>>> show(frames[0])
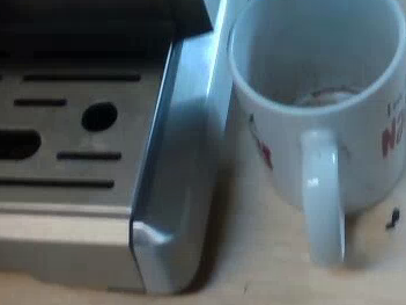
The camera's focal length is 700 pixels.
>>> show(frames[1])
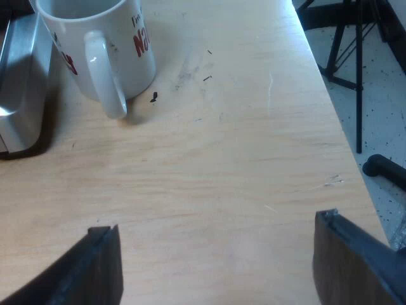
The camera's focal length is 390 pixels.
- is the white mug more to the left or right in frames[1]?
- left
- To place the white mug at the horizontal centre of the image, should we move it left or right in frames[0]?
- left
